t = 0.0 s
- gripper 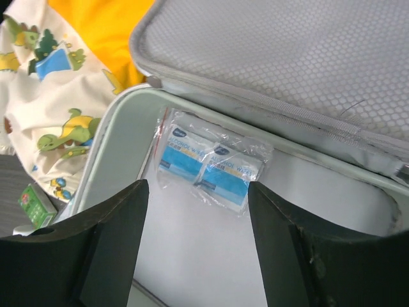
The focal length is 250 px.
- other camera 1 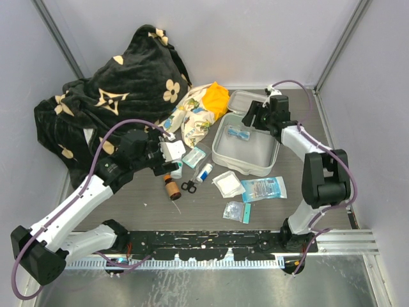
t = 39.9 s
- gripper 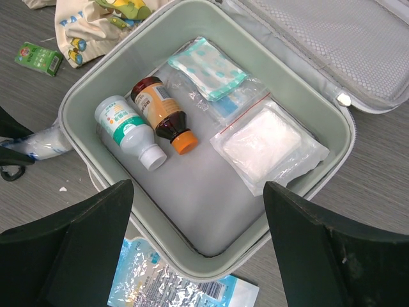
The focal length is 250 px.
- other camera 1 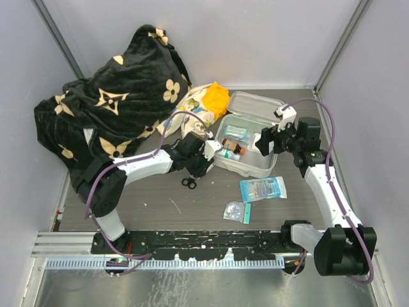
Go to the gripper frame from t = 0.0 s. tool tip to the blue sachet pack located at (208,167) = 3.8 in
